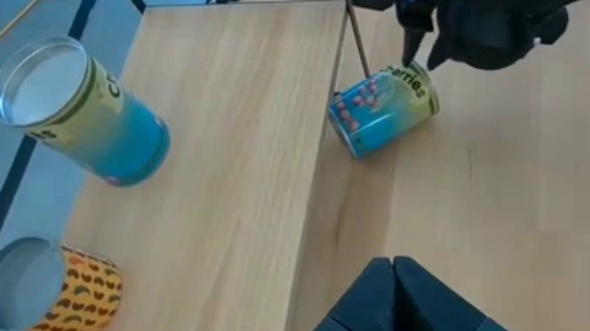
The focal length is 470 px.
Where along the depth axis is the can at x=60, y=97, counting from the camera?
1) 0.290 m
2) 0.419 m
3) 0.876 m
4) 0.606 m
1)

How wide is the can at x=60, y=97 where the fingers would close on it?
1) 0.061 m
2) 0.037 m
1)

